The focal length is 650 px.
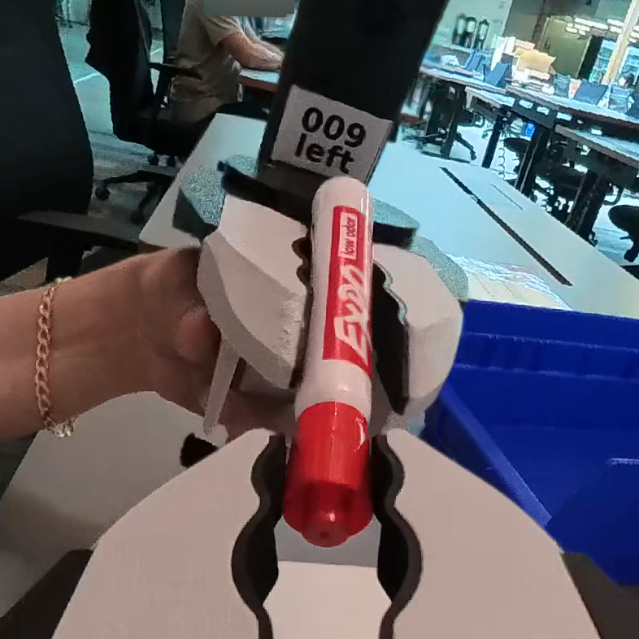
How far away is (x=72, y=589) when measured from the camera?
82 millimetres

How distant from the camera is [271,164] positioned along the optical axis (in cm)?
26.8

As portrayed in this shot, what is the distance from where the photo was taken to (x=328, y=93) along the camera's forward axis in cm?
25.8

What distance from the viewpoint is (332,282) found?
6.59 inches

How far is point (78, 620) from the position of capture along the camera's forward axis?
0.250 ft

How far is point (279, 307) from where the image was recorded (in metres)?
0.154

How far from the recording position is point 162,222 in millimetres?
882

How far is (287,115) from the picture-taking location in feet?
0.865
